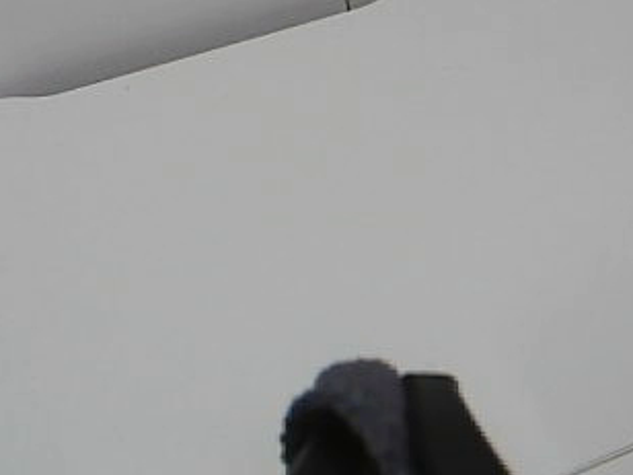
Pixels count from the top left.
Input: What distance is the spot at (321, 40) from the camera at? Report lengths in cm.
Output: 95.6 centimetres.
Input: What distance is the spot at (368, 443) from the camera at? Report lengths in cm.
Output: 9.9 centimetres.
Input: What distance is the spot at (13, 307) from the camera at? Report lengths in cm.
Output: 72.9 centimetres.
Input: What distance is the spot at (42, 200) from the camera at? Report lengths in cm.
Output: 82.7 centimetres.
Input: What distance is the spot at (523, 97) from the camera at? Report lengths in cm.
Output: 82.0 centimetres.
